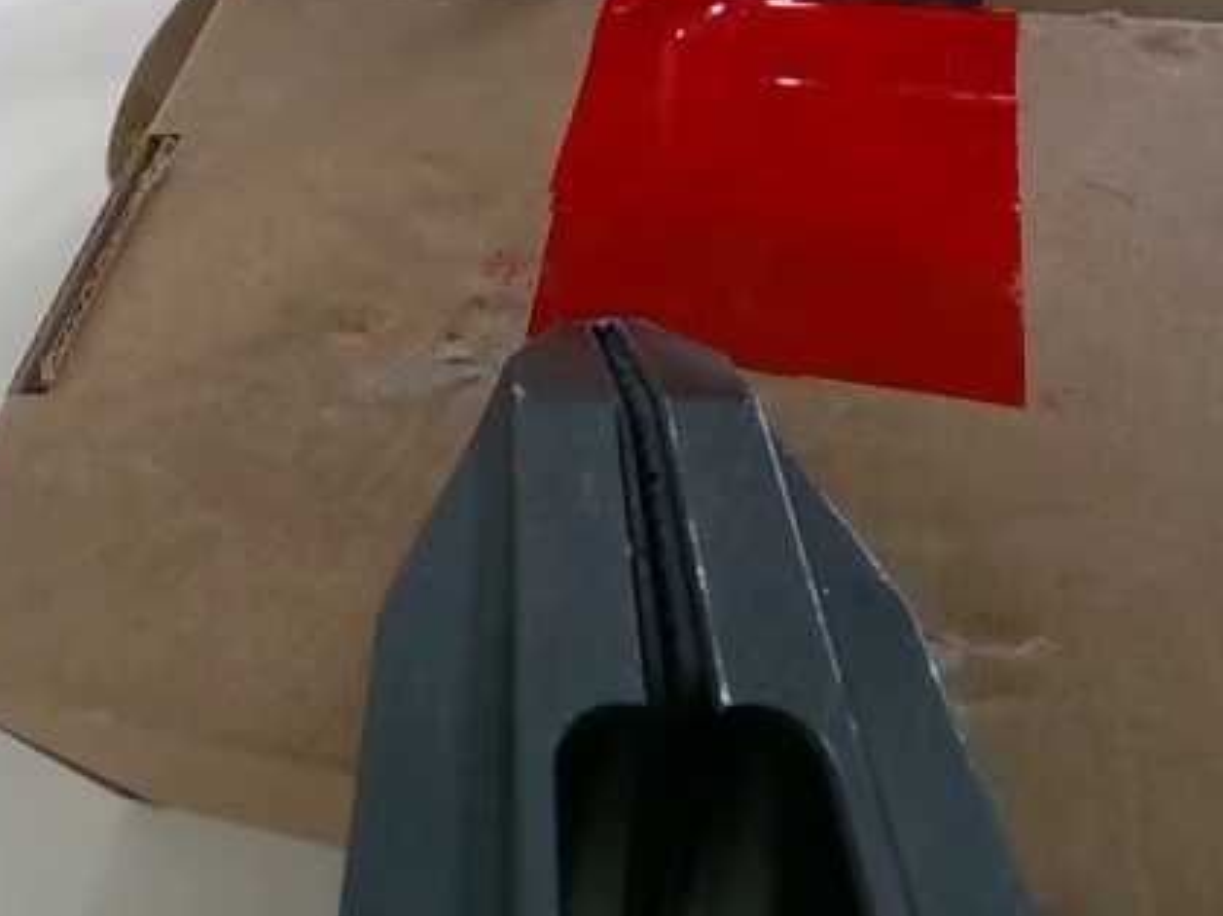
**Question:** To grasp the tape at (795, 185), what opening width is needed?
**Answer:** 4.7 cm

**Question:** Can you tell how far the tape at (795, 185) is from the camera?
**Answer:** 11.7 cm

